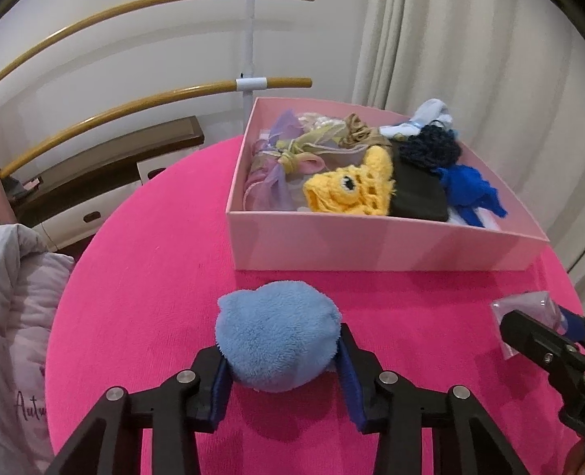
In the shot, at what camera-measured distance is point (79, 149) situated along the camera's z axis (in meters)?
0.925

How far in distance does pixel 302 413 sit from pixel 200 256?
0.346 ft

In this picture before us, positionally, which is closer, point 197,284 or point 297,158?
point 197,284

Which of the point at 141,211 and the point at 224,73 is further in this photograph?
the point at 224,73

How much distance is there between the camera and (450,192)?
0.215m

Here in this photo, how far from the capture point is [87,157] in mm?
866

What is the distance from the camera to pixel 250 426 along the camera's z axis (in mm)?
88

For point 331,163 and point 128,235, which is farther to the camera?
point 331,163

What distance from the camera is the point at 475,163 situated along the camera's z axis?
26.2 centimetres

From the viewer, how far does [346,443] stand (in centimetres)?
8.4

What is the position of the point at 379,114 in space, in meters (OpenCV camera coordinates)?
(0.115, -0.164, 0.302)

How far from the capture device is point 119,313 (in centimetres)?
11.6

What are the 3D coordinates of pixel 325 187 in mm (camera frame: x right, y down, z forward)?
(21, -31, 159)

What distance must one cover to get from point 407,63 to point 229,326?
137.3 centimetres

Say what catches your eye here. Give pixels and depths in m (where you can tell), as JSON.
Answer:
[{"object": "white post", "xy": [248, 38]}, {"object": "blue plush ball", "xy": [278, 335], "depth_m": 0.080}]

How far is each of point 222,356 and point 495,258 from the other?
0.204m

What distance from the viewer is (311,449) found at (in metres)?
0.082

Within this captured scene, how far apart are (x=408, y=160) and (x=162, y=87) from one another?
1248 mm
